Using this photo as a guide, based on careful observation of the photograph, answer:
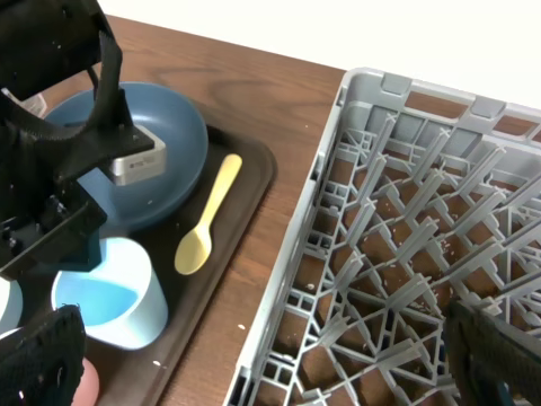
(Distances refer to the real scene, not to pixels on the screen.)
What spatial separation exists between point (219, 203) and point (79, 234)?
0.195 metres

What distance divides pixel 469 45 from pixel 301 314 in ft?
1.267

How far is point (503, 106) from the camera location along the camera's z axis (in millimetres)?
375

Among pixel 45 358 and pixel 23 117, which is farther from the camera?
pixel 23 117

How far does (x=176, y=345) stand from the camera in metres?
0.337

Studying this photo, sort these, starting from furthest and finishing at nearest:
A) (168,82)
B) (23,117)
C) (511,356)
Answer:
(168,82) > (23,117) > (511,356)

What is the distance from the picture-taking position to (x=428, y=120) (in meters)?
0.414

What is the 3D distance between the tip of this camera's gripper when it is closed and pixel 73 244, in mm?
180

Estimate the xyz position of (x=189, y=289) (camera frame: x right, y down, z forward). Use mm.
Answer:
(-81, 86, 363)

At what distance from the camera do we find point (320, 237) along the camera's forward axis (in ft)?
1.265

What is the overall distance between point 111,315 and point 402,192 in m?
0.326

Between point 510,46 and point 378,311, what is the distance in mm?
356

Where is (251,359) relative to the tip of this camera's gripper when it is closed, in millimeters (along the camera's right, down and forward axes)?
(-9, 70, 150)

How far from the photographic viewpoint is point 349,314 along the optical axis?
347 mm

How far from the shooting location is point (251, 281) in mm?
372

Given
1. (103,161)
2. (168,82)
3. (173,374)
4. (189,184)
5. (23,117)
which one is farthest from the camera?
(168,82)

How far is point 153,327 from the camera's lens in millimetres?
320

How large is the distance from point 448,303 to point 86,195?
13.27 inches

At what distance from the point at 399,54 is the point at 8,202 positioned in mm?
479

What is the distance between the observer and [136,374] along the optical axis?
323 millimetres

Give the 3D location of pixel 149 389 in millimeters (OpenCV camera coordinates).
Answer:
(-107, 165, 318)

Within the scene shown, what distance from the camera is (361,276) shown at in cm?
36.7

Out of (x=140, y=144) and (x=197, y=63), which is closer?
(x=140, y=144)

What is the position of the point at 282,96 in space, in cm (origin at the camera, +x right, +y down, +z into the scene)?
(1.6, -14.8, 50.8)

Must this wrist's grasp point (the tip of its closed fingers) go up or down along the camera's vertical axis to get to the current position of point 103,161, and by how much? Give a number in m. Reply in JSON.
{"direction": "up", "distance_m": 0.061}

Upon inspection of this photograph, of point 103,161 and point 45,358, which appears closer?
point 45,358

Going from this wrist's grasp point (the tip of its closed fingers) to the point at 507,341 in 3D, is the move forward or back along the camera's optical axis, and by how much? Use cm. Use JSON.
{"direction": "back", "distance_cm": 2.0}
